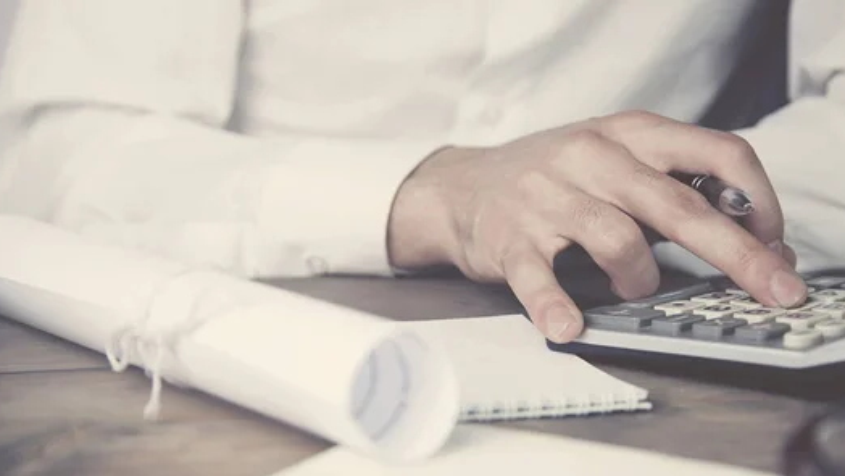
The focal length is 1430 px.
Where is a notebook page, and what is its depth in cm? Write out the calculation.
Location: (524, 373)
Opposite edges: (413, 325), (649, 409)
Apparent size = sqrt((649 - 413)**2 + (409 - 325)**2) = 251 px
Real size ~ 9.3 cm
Depth = focal length * real size / apparent size = 1430 * 9.3 / 251 = 53.0 cm
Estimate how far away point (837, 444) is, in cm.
46.6
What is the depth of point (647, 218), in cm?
63.6
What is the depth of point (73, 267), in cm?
57.2
